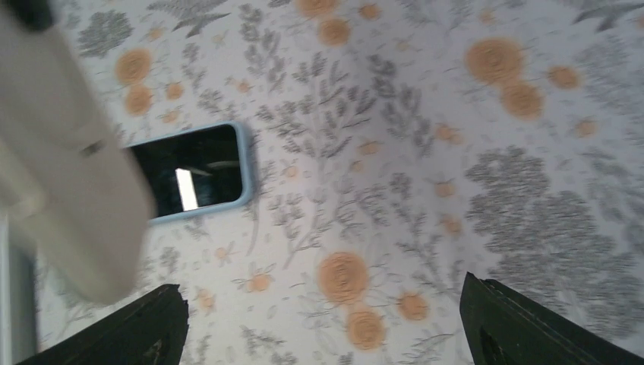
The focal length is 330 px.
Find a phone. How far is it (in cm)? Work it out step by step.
Location: (195, 161)
Edge pixels: (185, 130), (204, 212)
Span in the image = sqrt((204 - 185)**2 + (212 - 130)**2) = 84 px
True span ~ 7.5 cm
Distance = focal length * true span / span in the image = 330 * 7.5 / 84 = 29.5 cm
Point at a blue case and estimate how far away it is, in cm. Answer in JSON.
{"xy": [240, 131], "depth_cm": 28.0}
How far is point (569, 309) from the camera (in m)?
0.225
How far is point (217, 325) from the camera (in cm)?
25.7
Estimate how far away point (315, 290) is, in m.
0.252
